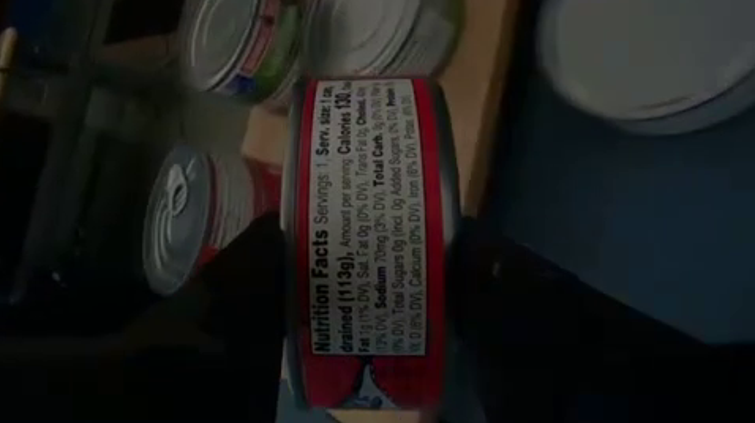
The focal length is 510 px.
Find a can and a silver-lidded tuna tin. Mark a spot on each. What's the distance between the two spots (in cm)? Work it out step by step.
Can: at (368, 217), depth ≈ 9.1 cm
Silver-lidded tuna tin: at (383, 21), depth ≈ 23.2 cm
Gap in the image plane ≈ 7.3 cm
Depth gap = 23.2 − 9.1 = 14.1 cm
Distance = √(gap in the image plane² + depth gap²) = √(7.3² + 14.1²) = 15.9 cm
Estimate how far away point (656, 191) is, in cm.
19.9
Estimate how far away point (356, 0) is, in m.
0.251
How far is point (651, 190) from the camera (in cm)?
20.0
